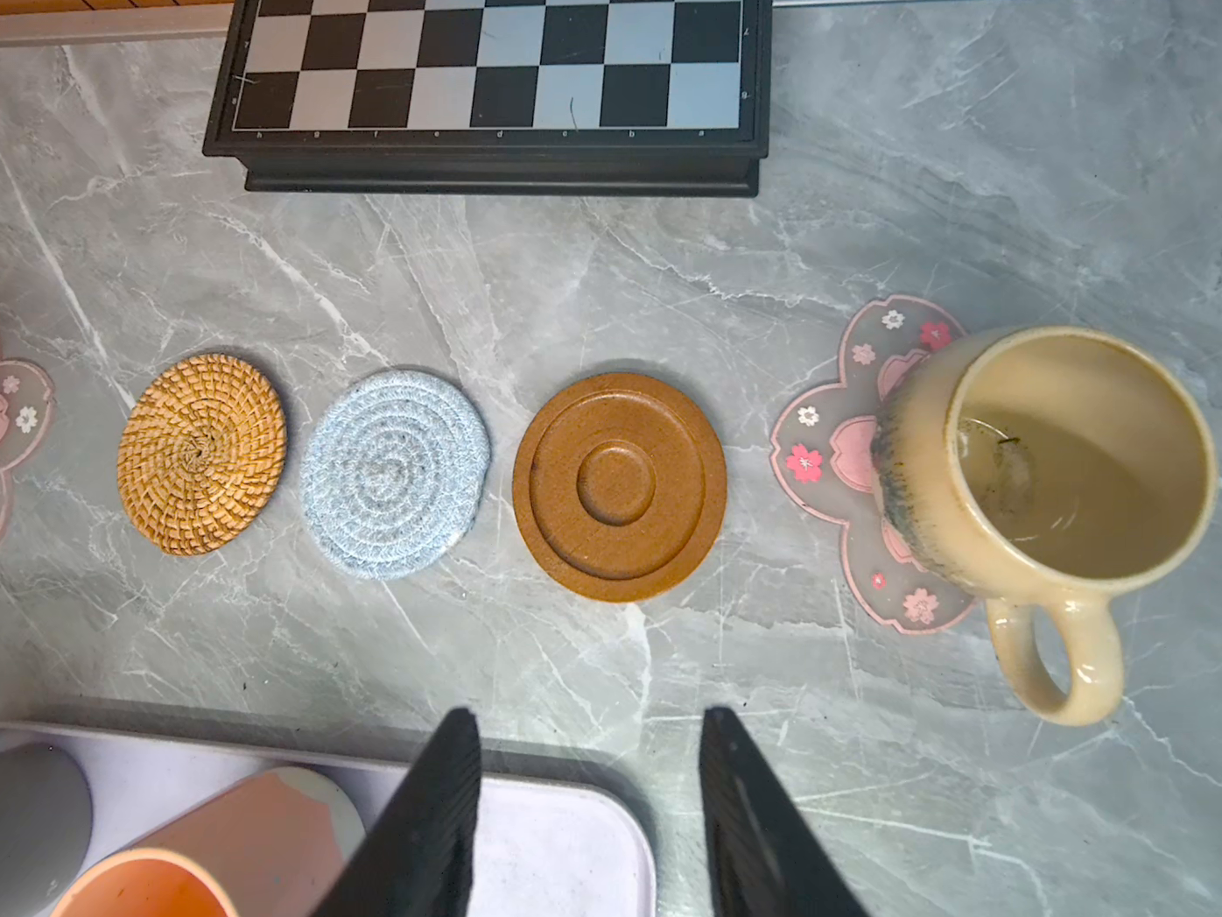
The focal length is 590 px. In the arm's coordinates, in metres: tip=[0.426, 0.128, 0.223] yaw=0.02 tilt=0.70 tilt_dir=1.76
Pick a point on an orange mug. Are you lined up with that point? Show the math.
Orange mug: at (158, 893)
Going straight down, the gripper lands at: (643, 605)
Error right in the image ≈ -0.207 m
Error up in the image ≈ -0.107 m
Image right, in the arm's axes = (cos(yaw), sin(yaw)) = (cos(0.02), sin(0.02)) = (1.000, 0.020)
Image up, in the arm's axes = (-sin(yaw), cos(yaw)) = (-0.020, 1.000)
Move = error right · image right + error up · image up = -0.207 · (1.000, 0.020) + (-0.107) · (-0.020, 1.000) = (-0.205, -0.111) m
New position = tip + move = (0.426, 0.128) + (-0.205, -0.111) = (0.221, 0.017) m
Length of the move = √((-0.205)² + (-0.111)²) = 0.233 m
Lined up (within 0.02 m)? 0.233 ≥ 0.02, so no
